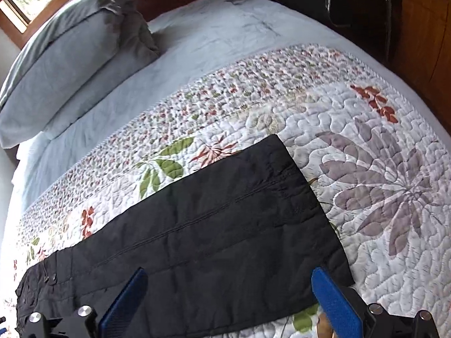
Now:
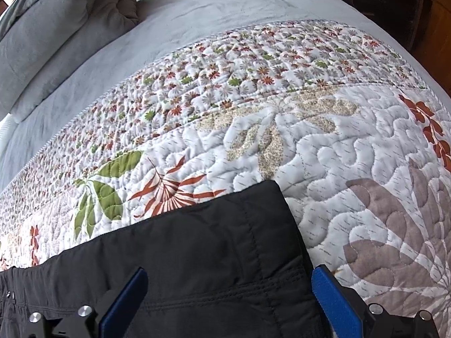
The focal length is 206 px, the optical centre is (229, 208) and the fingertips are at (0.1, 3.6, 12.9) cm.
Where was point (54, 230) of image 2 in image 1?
[115, 201]
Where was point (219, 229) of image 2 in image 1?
[251, 159]
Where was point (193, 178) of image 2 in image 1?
[230, 145]
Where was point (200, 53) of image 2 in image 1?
[222, 78]
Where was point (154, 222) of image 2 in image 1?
[209, 167]
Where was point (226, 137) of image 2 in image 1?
[247, 122]
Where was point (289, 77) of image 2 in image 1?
[279, 87]
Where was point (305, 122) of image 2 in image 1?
[289, 109]
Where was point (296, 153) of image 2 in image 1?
[286, 125]
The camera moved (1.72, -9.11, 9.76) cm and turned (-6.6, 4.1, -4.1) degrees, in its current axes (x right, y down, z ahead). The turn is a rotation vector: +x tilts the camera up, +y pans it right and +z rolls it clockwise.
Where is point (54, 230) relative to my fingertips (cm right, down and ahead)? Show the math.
Match in image 1: (115, 201)
Lens distortion: too large to triangulate
Depth ≈ 19.9 cm
Right of the camera ≈ -23.4 cm
Down from the camera ≈ 3.0 cm
Offset = (right, down, depth) - fingertips = (-23.4, 3.0, 19.9) - (0.1, 3.6, 12.9) = (-23.5, -0.6, 7.0) cm
Between the fingers? no
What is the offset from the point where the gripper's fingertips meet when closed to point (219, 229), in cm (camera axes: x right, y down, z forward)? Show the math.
Match in image 1: (251, 159)
Lens distortion: small
With the camera's turn undone = (251, 159) rotated by (6.6, -4.1, 4.1) degrees = (241, 135)
Parallax in y = 135 - 229 = -94 px
Pixels from centre = 135 - 208 = -73 px
Depth = (focal length * move down - pixels from centre * move ahead) / parallax = (206 * (-9.11) - (-73) * 9.76) / (-94) = (-1876.66 - (-712.48)) / (-94) = -1164.18 / (-94) = 12.4 cm
Right of the camera = (x - centre x) * depth / focal length = (219 - 229) * 12.4 / 206 = -0.6 cm
Down from the camera = (y - centre y) * depth / focal length = (229 - 208) * 12.4 / 206 = 1.3 cm
Offset = (right, down, depth) - fingertips = (-0.6, 1.3, 12.4) - (0.1, 3.6, 12.9) = (-0.7, -2.3, -0.5) cm
Between the fingers? no
